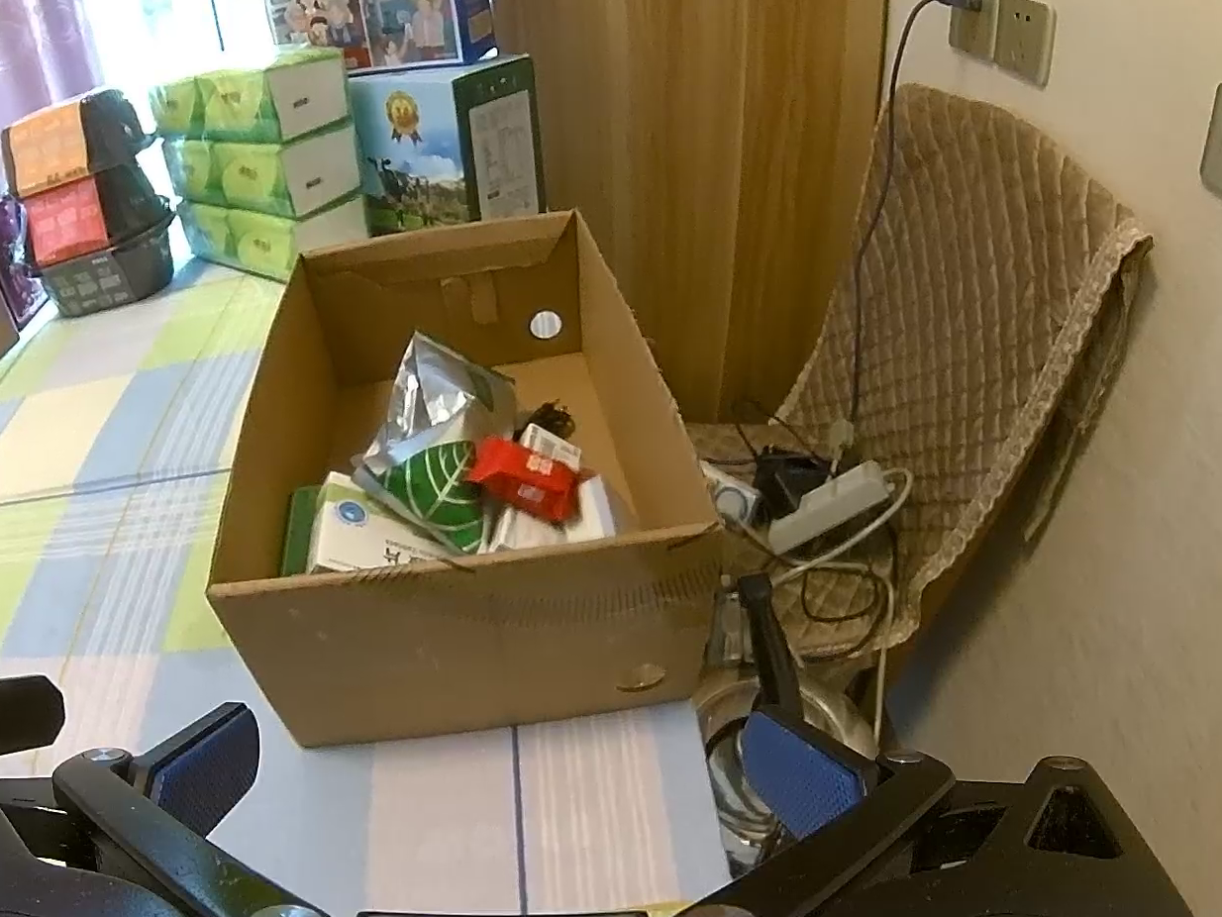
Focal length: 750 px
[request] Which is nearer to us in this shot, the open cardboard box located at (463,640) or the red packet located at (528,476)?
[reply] It's the open cardboard box.
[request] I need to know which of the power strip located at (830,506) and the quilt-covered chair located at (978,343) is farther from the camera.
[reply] That's the power strip.
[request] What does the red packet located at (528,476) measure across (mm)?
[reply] My estimate is 33 millimetres.
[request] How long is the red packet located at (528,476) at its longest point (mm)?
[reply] Roughly 61 millimetres.
